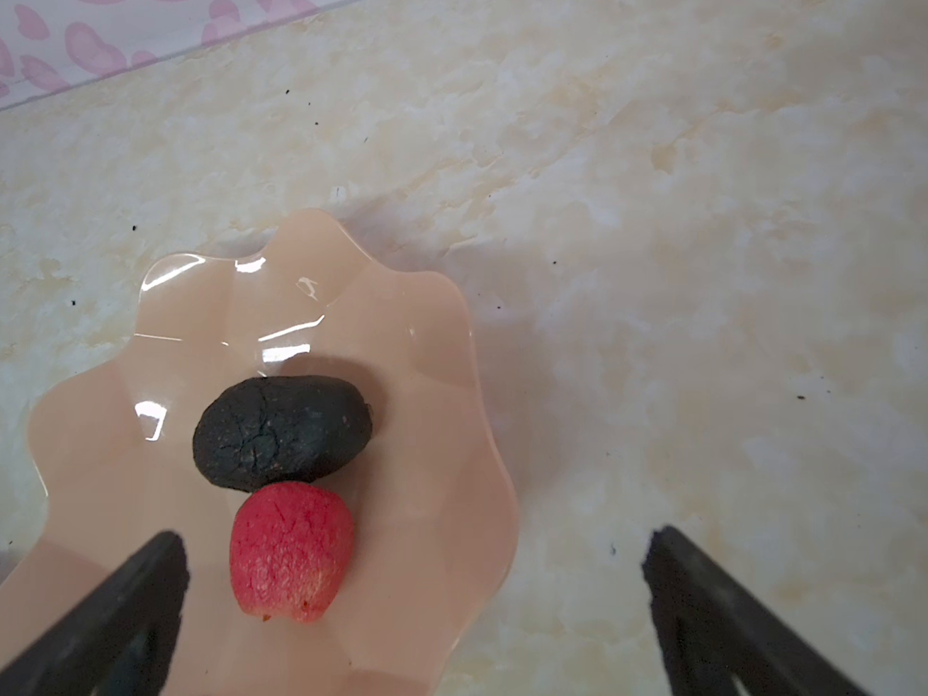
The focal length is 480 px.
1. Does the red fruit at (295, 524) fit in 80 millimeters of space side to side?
yes
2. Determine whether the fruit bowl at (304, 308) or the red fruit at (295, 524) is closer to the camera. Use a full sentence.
Comparing how far the fruit bowl at (304, 308) and the red fruit at (295, 524) are from the camera, the nearer is the red fruit.
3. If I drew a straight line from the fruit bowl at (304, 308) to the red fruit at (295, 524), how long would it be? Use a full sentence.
From the fruit bowl at (304, 308) to the red fruit at (295, 524) it is 117 millimeters.
